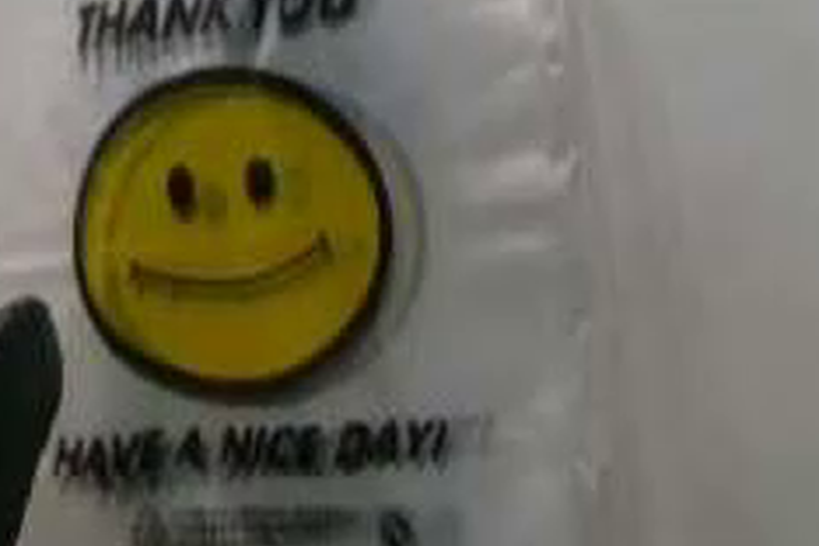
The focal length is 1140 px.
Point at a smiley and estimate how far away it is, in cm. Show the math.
Pixel: (232, 211)
Endpoints: (75, 232), (390, 232)
Apparent size = 390 - 75 = 315 px
Real size ~ 15.7 cm
Distance = focal length * real size / apparent size = 1140 * 15.7 / 315 = 56.8 cm
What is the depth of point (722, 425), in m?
0.529
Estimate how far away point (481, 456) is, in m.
0.531
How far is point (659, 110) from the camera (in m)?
0.510
